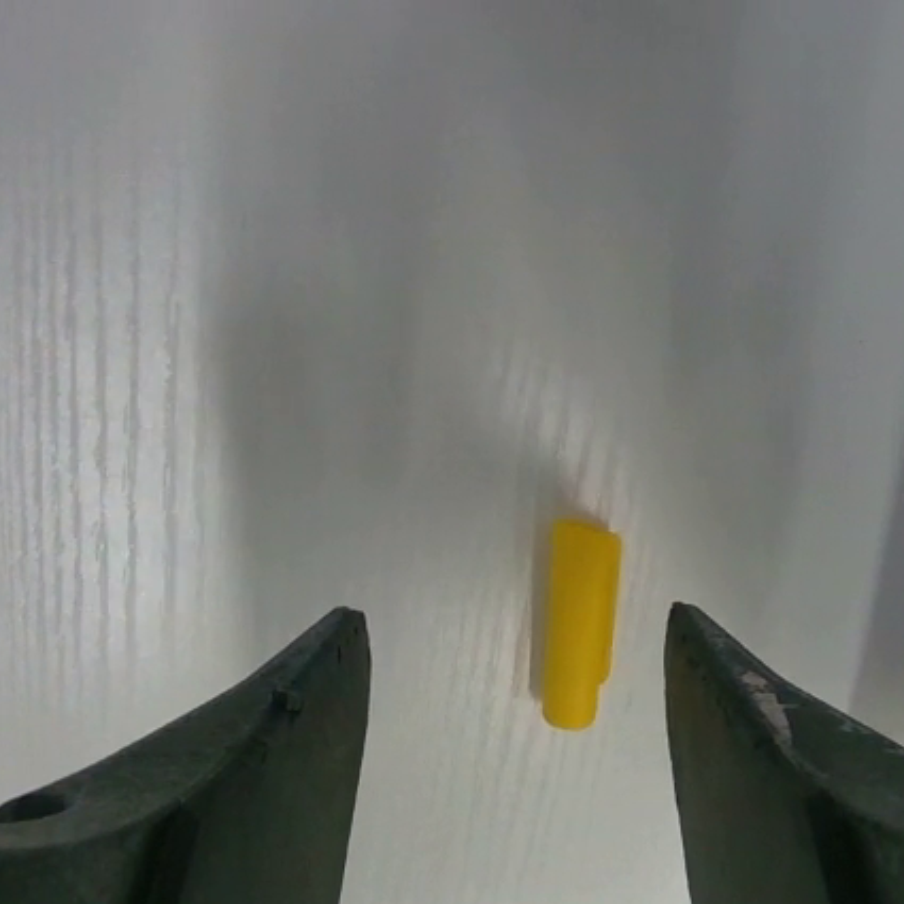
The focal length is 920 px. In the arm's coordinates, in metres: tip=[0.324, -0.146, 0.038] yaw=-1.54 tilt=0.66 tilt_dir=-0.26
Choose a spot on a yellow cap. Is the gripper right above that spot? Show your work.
Yellow cap: pixel (588, 547)
Going straight down, the gripper lands at: (482, 575)
Gap right in the picture: about 0.019 m
Gap up in the picture: about 0.005 m
Picture right, in the arm's axes = (cos(yaw), sin(yaw)) = (cos(-1.54), sin(-1.54)) = (0.031, -1.000)
Picture up, in the arm's axes = (-sin(yaw), cos(yaw)) = (1.000, 0.031)
Move = gap right * picture right + gap up * picture up = 0.019 * (0.031, -1.000) + 0.005 * (1.000, 0.031) = (0.006, -0.019) m
Target = tip + move = (0.324, -0.146) + (0.006, -0.019) = (0.330, -0.165) m
Length of the move = sqrt(0.006^2 + (-0.019)^2) = 0.01992 m
Lined up (within 0.02 m)? 0.01992 < 0.02, so yes
